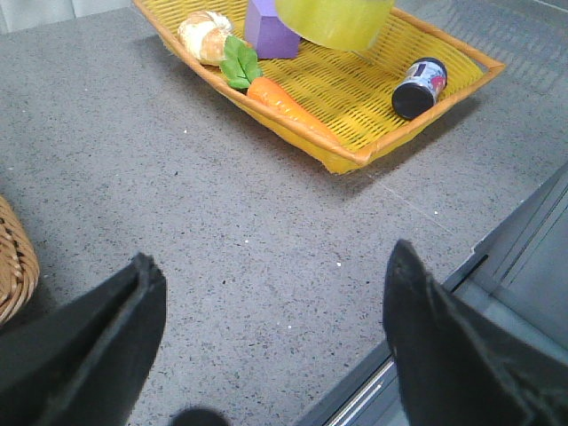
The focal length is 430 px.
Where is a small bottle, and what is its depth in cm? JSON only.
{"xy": [414, 95], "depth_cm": 48.5}
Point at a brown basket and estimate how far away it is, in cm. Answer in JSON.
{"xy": [19, 261], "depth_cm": 26.7}
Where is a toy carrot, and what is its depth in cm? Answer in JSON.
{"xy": [241, 68], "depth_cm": 49.9}
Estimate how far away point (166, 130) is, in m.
0.478
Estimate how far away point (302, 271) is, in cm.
35.6
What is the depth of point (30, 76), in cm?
53.5
